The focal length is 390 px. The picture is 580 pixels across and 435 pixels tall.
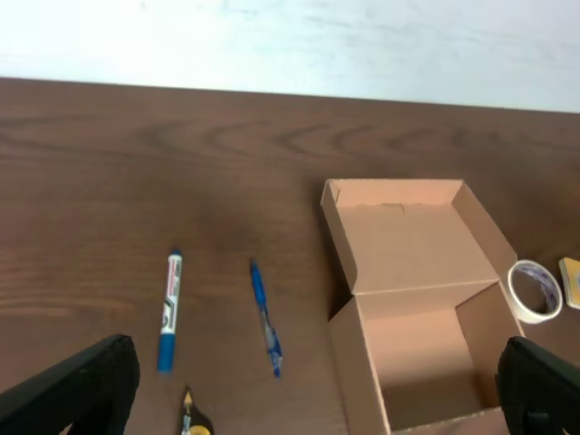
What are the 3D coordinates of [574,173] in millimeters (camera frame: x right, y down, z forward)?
(557, -86, 729)

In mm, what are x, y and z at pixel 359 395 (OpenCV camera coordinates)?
(72, 183, 397)

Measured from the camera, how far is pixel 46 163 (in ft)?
1.718

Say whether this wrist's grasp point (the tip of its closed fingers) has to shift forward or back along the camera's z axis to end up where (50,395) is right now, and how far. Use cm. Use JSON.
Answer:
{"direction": "back", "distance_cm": 2.6}

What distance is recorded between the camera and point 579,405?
0.210 ft

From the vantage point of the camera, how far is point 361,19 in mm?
569

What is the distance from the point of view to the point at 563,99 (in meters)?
0.789

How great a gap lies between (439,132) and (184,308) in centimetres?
53.5

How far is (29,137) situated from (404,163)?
548mm

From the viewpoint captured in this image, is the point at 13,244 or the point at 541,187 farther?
the point at 541,187

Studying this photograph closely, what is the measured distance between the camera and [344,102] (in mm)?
695

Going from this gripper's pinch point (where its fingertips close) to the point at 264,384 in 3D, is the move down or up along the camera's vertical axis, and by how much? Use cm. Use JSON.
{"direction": "down", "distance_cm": 15.2}

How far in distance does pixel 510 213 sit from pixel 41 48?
75.0 cm

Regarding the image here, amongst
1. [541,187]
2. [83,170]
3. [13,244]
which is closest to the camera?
[13,244]

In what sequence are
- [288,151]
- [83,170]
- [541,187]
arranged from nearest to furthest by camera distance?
[83,170], [288,151], [541,187]

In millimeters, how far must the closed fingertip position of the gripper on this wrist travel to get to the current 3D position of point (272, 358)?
380

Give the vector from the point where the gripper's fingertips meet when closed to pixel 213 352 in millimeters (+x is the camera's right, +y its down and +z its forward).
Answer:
(-91, 117, 351)

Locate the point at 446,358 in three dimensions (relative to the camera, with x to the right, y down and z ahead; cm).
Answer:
(20.1, 18.1, 49.0)

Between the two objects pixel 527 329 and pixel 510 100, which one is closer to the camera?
pixel 527 329

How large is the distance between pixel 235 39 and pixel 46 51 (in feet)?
0.839

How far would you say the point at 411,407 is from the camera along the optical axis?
1.483 ft

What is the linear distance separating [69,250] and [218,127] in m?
0.267

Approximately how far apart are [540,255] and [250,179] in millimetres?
479

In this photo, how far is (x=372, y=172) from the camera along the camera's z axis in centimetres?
62.6

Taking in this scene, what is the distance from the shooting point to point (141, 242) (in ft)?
1.622

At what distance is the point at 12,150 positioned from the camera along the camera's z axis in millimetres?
523
